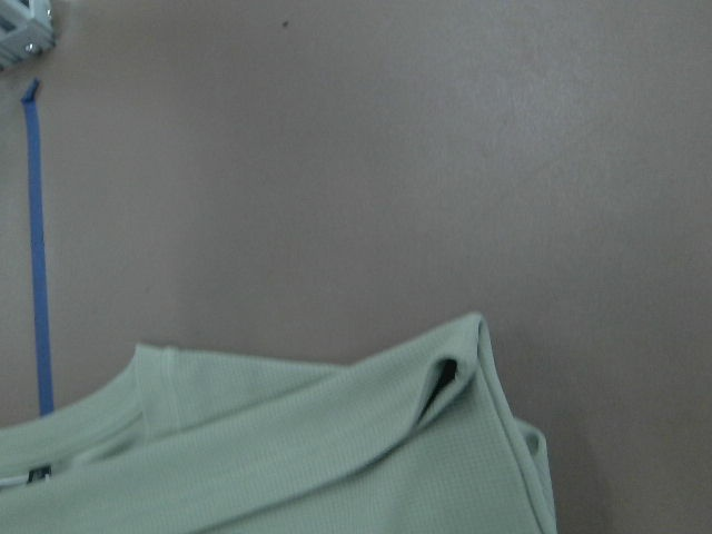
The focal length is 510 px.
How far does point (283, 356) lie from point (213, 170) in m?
0.12

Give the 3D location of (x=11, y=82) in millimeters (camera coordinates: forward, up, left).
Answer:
(358, 128, 242)

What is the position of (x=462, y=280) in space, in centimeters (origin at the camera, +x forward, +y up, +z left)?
(24.6, -0.7, -5.0)

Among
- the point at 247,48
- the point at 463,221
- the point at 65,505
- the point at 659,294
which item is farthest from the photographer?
the point at 247,48

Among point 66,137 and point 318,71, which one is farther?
point 66,137

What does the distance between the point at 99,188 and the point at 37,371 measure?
0.12m

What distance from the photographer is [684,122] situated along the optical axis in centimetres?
23.3

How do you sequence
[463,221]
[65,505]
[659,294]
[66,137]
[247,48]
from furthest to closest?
[66,137] → [247,48] → [65,505] → [463,221] → [659,294]

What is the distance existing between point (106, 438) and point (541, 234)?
0.816ft

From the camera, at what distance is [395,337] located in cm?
24.9

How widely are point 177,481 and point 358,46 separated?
25.1cm

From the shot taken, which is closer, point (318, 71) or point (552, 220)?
point (552, 220)

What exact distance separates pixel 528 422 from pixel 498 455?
0.77 inches

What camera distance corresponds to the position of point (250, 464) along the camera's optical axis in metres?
0.25

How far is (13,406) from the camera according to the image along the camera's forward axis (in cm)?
30.0

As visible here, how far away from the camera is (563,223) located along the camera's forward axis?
0.24 metres

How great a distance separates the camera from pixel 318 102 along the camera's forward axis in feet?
0.95

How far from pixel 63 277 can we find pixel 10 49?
16.2 centimetres

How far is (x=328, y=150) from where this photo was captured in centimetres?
28.0

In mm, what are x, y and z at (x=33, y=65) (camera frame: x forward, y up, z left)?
(356, 139, 225)

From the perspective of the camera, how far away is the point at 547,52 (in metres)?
0.26

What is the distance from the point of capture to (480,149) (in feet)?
0.84

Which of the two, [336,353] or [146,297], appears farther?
[146,297]
